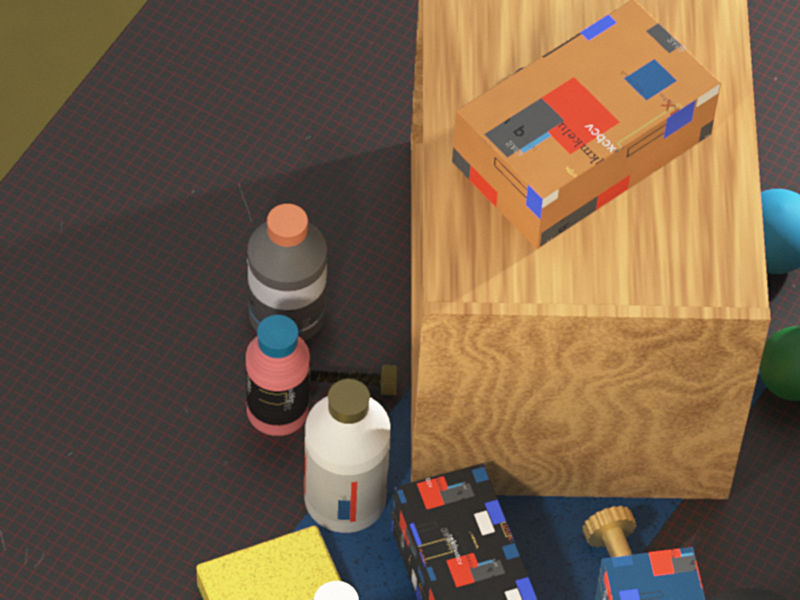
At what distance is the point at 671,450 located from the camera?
7.831 ft

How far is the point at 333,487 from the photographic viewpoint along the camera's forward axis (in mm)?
2368

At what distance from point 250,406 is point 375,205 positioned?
22.5cm

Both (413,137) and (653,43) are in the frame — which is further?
(413,137)

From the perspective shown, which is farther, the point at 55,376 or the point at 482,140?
the point at 55,376

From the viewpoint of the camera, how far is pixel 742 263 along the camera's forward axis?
7.423 feet

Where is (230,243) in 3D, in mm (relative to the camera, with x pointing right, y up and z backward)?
(-134, 45, -2561)

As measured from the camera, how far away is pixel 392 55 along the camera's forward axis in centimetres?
266.8

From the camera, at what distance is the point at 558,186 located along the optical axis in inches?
87.25

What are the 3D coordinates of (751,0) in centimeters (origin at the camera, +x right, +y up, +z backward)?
(29.4, 25.1, -271.1)

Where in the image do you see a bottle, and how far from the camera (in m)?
[277, 377], 2.400 m

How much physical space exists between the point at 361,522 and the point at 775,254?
392 mm

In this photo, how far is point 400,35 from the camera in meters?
2.68

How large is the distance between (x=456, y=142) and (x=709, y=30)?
22.8 centimetres

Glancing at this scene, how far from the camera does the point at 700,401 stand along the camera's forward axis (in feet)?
7.64

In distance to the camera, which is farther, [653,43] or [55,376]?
[55,376]

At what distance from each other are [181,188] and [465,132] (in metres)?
0.40

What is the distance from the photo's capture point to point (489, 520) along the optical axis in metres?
2.35
